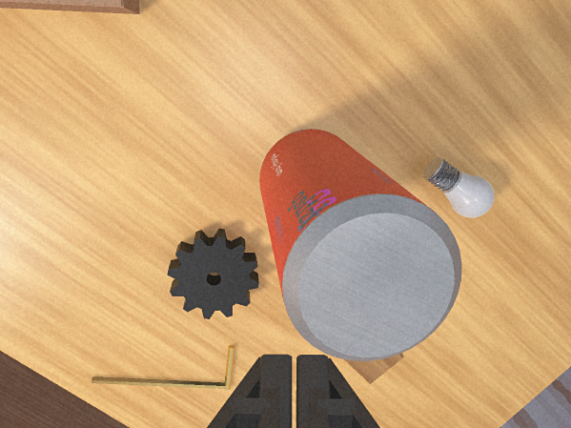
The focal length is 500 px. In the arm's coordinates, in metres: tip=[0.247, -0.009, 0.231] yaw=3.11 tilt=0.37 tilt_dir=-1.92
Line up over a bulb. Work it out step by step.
Bulb: at (460, 188)
Where the gripper would land: (258, 189)
Error right in the image ~ 0.104 m
Error up in the image ~ 0.003 m
Image right, in the arm's axes = (cos(yaw), sin(yaw)) = (cos(3.11), sin(3.11)) = (-1.000, 0.032)
Image up, in the arm's axes = (-sin(yaw), cos(yaw)) = (-0.032, -1.000)
Move = error right * image right + error up * image up = 0.104 * (-1.000, 0.032) + 0.003 * (-0.032, -1.000) = (-0.104, 0.000) m
New position = tip + move = (0.247, -0.009) + (-0.104, 0.000) = (0.143, -0.009) m
Length of the move = sqrt((-0.104)**2 + 0.000**2) = 0.104 m
Lined up before the move (within 0.02 m)? 0.104 >= 0.02, so no
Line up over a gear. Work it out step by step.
Gear: at (214, 286)
Where the gripper would land: (258, 189)
Error right in the image ~ -0.025 m
Error up in the image ~ -0.049 m
Image right, in the arm's axes = (cos(yaw), sin(yaw)) = (cos(3.11), sin(3.11)) = (-1.000, 0.032)
Image up, in the arm's axes = (-sin(yaw), cos(yaw)) = (-0.032, -1.000)
Move = error right * image right + error up * image up = -0.025 * (-1.000, 0.032) + (-0.049) * (-0.032, -1.000) = (0.027, 0.048) m
New position = tip + move = (0.247, -0.009) + (0.027, 0.048) = (0.274, 0.039) m
Length of the move = sqrt(0.027**2 + 0.048**2) = 0.055 m
Lined up before the move (within 0.02 m)? 0.055 >= 0.02, so no
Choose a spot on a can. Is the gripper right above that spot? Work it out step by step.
Can: at (355, 250)
Where the gripper would land: (258, 189)
Error right in the image ~ 0.020 m
Error up in the image ~ 0.019 m (measured in the arm's xy plane; from this camera angle, the point appears below the landing spot)
Image right, in the arm's axes = (cos(yaw), sin(yaw)) = (cos(3.11), sin(3.11)) = (-1.000, 0.032)
Image up, in the arm's axes = (-sin(yaw), cos(yaw)) = (-0.032, -1.000)
Move = error right * image right + error up * image up = 0.020 * (-1.000, 0.032) + 0.019 * (-0.032, -1.000) = (-0.021, -0.018) m
New position = tip + move = (0.247, -0.009) + (-0.021, -0.018) = (0.226, -0.027) m
Length of the move = sqrt((-0.021)**2 + (-0.018)**2) = 0.028 m
Lined up (within 0.02 m)? 0.028 >= 0.02, so no
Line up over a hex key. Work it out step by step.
Hex key: at (175, 382)
Where the gripper would land: (258, 189)
Error right in the image ~ -0.051 m
Error up in the image ~ -0.117 m
Image right, in the arm's axes = (cos(yaw), sin(yaw)) = (cos(3.11), sin(3.11)) = (-1.000, 0.032)
Image up, in the arm's axes = (-sin(yaw), cos(yaw)) = (-0.032, -1.000)
Move = error right * image right + error up * image up = -0.051 * (-1.000, 0.032) + (-0.117) * (-0.032, -1.000) = (0.055, 0.115) m
New position = tip + move = (0.247, -0.009) + (0.055, 0.115) = (0.302, 0.106) m
Length of the move = sqrt(0.055**2 + 0.115**2) = 0.127 m
Lined up before the move (within 0.02 m)? 0.127 >= 0.02, so no
